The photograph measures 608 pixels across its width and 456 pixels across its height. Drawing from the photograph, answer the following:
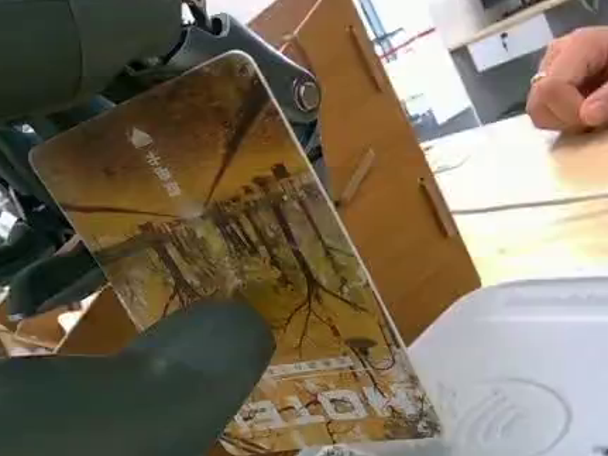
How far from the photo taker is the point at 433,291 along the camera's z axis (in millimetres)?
234

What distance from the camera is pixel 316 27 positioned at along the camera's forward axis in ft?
0.704

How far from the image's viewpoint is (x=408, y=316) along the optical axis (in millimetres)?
227

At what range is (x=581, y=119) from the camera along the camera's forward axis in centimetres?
38.0

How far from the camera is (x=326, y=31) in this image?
0.710 ft

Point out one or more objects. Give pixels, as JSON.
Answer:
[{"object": "card", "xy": [226, 256]}, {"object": "organizer", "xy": [368, 170]}, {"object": "sensor", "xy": [593, 410]}]
